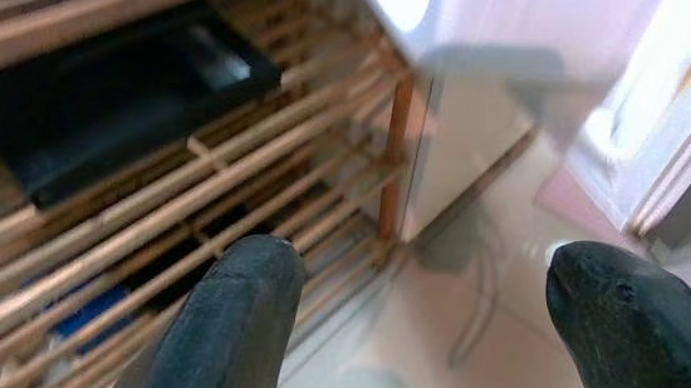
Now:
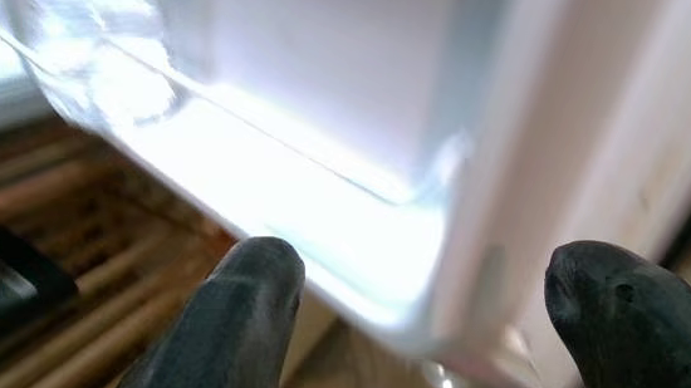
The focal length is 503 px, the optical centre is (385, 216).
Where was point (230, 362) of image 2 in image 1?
on the gripper
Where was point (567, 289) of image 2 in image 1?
on the gripper
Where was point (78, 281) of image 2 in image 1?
[282, 72]
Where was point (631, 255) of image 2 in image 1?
on the gripper
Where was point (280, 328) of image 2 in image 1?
on the gripper
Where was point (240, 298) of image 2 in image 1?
on the gripper
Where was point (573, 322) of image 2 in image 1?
on the gripper
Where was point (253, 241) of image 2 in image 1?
on the gripper
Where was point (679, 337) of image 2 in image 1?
on the gripper
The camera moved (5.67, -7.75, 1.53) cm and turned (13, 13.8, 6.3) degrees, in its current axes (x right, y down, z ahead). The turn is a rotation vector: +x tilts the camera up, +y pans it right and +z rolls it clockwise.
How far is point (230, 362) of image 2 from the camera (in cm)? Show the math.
Same point in image 1: it moves with the camera, so can't triangulate
Depth ≈ 6.1 cm
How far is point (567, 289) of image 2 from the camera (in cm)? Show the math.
Same point in image 1: it moves with the camera, so can't triangulate
Depth ≈ 9.3 cm
